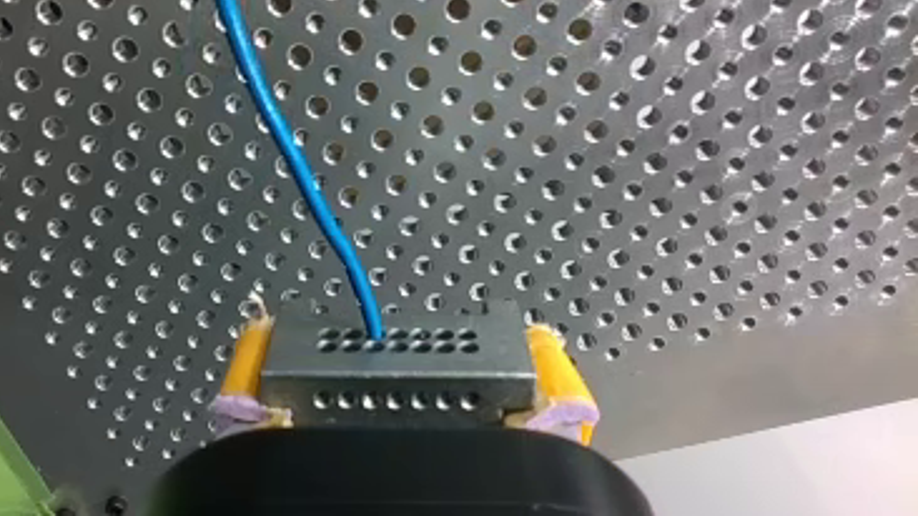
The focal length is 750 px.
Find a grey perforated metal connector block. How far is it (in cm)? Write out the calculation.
Location: (442, 374)
Edges: (263, 376), (531, 360)
Size in pixels = sqrt((531 - 263)^2 + (376 - 360)^2) = 268 px
True size ≈ 4.0 cm
Depth = focal length * true size / size in pixels = 750 * 4.0 / 268 = 11.2 cm
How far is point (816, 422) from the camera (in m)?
0.367
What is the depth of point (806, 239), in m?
0.317
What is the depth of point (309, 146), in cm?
29.7
